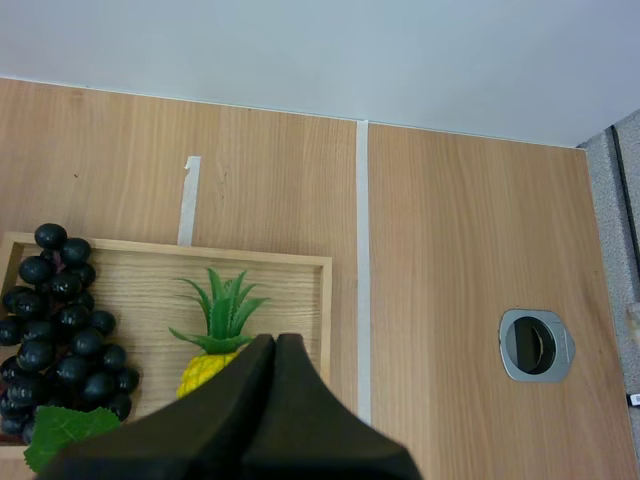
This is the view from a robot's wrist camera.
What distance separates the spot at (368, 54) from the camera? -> 31.5 centimetres
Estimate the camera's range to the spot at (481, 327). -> 37.4 centimetres
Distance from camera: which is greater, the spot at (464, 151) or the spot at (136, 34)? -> the spot at (464, 151)
